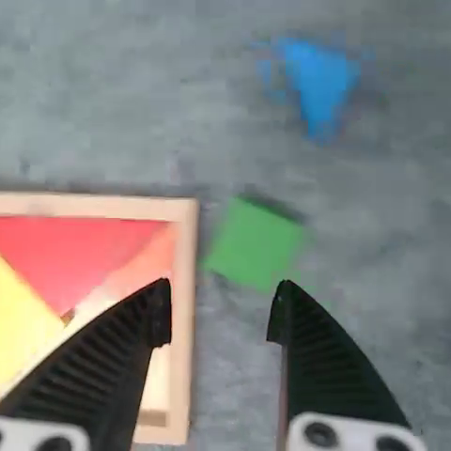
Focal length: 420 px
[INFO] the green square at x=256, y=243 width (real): 1.4 inches.
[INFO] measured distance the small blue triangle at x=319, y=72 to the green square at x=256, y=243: 3.0 inches.
